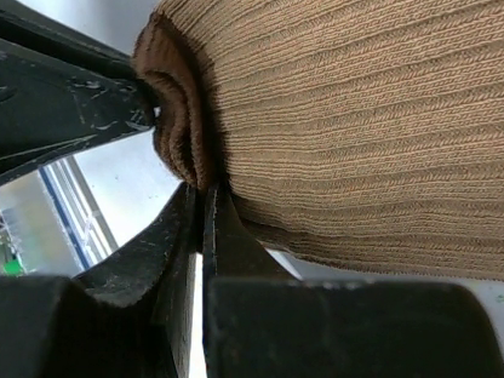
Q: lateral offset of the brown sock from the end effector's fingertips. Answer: My estimate is 1.4 in to the right.
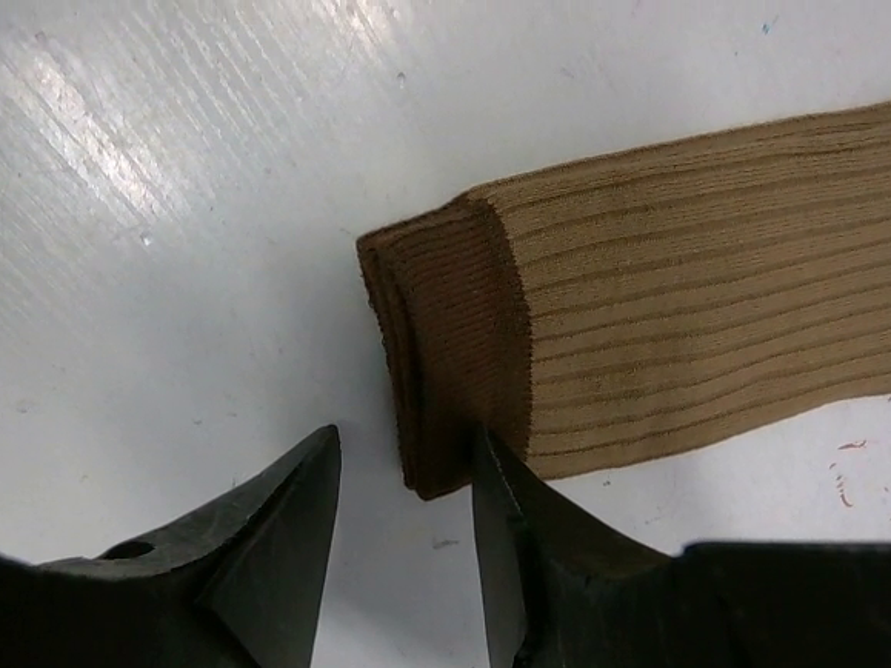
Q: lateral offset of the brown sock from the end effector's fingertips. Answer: My estimate is 2.5 in to the right.
